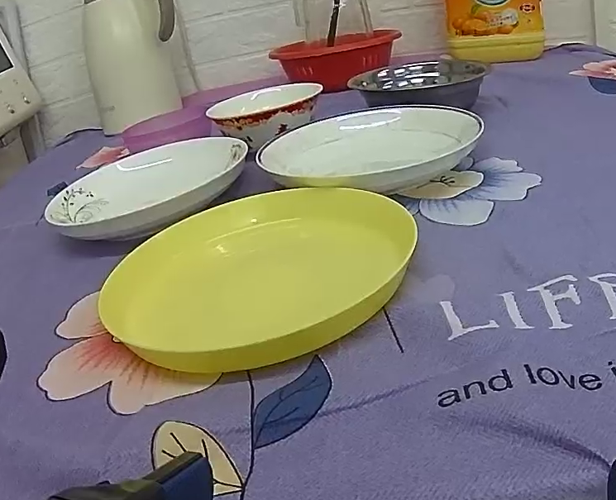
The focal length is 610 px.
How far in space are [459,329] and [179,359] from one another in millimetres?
127

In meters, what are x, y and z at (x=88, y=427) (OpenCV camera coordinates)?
(-0.103, 0.078, 0.263)

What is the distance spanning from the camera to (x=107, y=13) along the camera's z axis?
827 millimetres

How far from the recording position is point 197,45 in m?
0.97

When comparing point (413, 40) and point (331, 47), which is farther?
point (413, 40)

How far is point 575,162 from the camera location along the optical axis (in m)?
0.43

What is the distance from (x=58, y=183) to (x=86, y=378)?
460 mm

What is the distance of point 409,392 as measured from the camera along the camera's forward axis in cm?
23.7

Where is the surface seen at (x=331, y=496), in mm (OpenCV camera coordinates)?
(6, 82, 196)

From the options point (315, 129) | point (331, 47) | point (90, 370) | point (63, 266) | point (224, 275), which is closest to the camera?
point (90, 370)

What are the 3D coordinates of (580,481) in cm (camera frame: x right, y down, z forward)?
(8.7, 7.5, 17.6)

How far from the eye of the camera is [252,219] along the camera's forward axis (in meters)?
0.42

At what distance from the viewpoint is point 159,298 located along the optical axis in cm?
35.7

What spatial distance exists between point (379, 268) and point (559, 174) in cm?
17.3

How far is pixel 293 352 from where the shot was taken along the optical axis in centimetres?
27.1

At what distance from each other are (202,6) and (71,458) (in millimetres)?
851

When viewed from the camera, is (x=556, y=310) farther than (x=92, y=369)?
No

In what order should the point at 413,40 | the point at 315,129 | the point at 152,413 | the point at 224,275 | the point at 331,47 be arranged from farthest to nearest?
the point at 413,40, the point at 331,47, the point at 315,129, the point at 224,275, the point at 152,413

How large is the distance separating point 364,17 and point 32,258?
553mm

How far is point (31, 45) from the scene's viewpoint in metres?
0.97

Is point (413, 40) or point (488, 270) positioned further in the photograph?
point (413, 40)

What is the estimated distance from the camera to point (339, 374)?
25.7 cm

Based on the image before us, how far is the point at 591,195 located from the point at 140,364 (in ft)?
0.96
